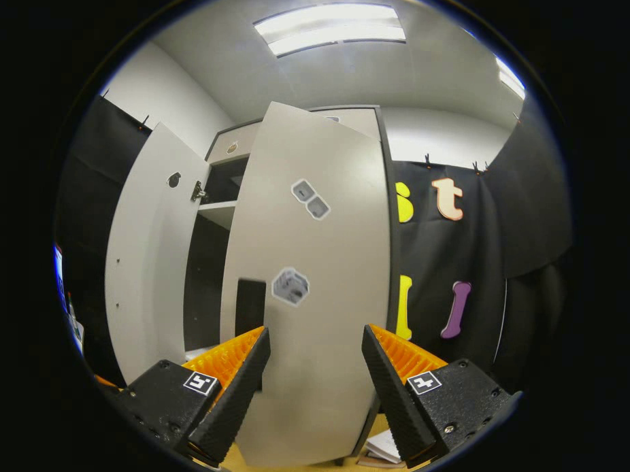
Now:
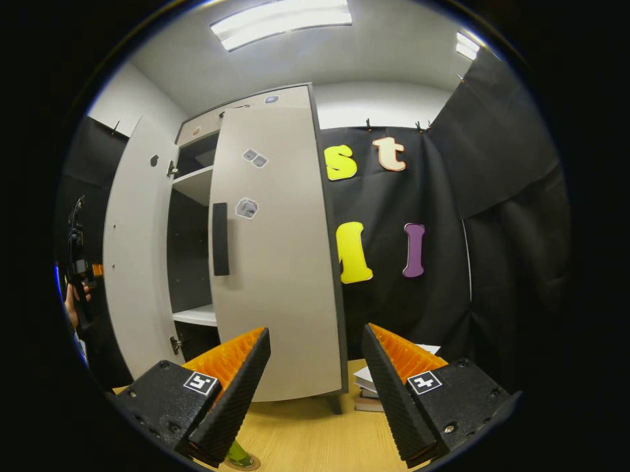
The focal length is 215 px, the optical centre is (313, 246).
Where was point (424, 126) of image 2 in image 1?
[482, 167]
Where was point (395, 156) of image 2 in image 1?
[453, 202]
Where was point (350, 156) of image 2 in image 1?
[407, 196]
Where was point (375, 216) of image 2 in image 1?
[426, 271]
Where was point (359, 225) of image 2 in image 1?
[408, 280]
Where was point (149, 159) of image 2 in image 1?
[167, 177]
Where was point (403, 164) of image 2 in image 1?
[460, 212]
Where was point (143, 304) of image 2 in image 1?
[148, 344]
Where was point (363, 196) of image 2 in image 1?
[416, 246]
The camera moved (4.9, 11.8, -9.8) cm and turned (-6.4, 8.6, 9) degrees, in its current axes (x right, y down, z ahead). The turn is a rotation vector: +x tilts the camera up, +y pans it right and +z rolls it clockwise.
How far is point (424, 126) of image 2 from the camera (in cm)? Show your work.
Match in image 1: (482, 167)
Lens distortion: too large to triangulate
Depth ≈ 112.7 cm
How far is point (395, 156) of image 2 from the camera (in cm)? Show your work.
Match in image 1: (453, 202)
Lens distortion: too large to triangulate
Depth ≈ 102.4 cm
